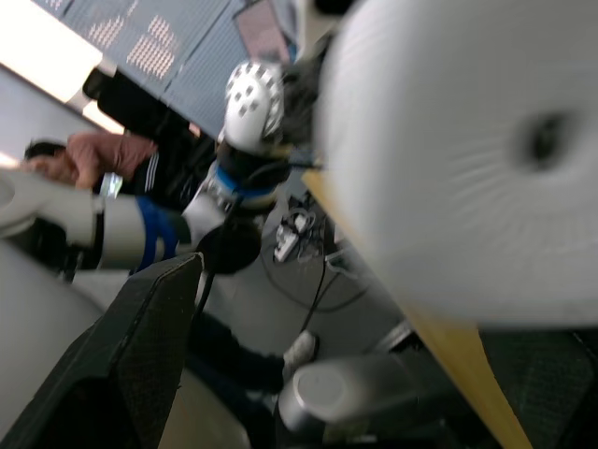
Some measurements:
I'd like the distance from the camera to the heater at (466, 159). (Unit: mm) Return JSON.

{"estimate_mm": 58}

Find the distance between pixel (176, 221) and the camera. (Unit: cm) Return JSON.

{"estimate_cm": 34.7}

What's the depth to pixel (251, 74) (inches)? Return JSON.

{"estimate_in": 10.9}

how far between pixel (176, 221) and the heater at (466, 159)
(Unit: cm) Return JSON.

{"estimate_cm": 32.3}

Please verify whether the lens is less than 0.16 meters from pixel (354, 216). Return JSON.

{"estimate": true}

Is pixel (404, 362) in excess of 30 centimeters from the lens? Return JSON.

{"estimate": true}

